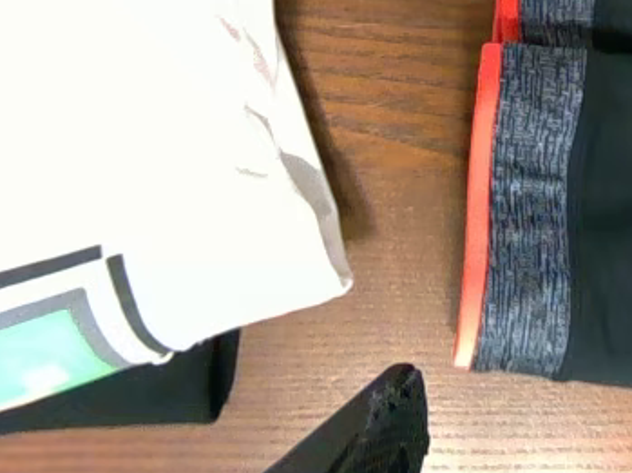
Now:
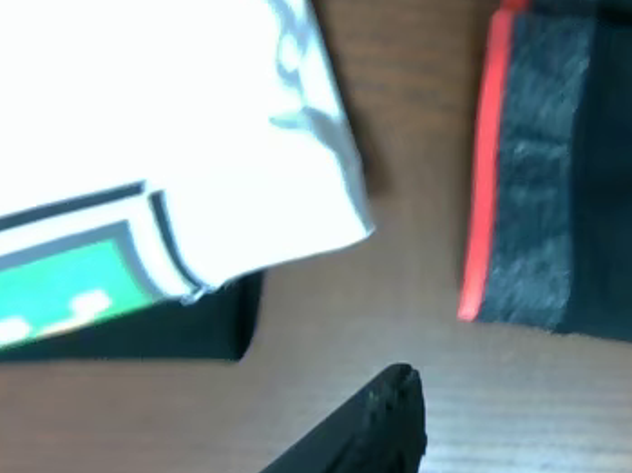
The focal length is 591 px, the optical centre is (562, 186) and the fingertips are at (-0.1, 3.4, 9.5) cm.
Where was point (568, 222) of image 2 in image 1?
[565, 264]
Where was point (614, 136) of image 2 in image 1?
[612, 169]
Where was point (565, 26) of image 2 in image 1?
[559, 56]
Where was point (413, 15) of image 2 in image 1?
[394, 47]
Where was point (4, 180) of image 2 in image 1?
out of view
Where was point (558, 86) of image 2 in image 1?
[552, 119]
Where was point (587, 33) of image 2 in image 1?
[582, 63]
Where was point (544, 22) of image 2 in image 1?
[536, 53]
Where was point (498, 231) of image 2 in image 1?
[492, 276]
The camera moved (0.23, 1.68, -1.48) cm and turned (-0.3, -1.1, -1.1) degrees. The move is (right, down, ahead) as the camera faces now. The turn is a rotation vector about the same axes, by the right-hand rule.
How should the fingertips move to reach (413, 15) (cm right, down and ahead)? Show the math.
In image 1: (394, 47)
Lens distortion: small
Without the rotation = (394, 47) rotated by (0.3, 1.1, 1.1) degrees = (409, 41)
Parallax in y = 41 − 15 = 26 px
Pixels from centre = 41 − 186 = -145 px
Depth = (focal length × move down − pixels from centre × move ahead) / parallax = (591 × 1.68 − (-145) × (-1.48)) / 26 = (992.88 − 214.6) / 26 = 778.28 / 26 = 29.9 cm
Right of the camera = (x − centre x) × depth / focal length = (413 − 562) × 29.9 / 591 = -7.5 cm
Down from the camera = (y − centre y) × depth / focal length = (15 − 186) × 29.9 / 591 = -8.7 cm
From the fingertips = (right, down, depth) − fingertips = (-7.5, -8.7, 29.9) − (-0.1, 3.4, 9.5) = (-7.4, -12.1, 20.4) cm
Between the fingers? no
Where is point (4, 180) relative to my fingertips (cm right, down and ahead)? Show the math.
In image 1: out of view, so can't triangulate
Depth ≈ 20.4 cm
Right of the camera ≈ -19.6 cm
Down from the camera ≈ -0.2 cm
From the fingertips = (right, down, depth) − fingertips = (-19.6, -0.2, 20.4) − (-0.1, 3.4, 9.5) = (-19.5, -3.6, 10.9) cm
Between the fingers? no
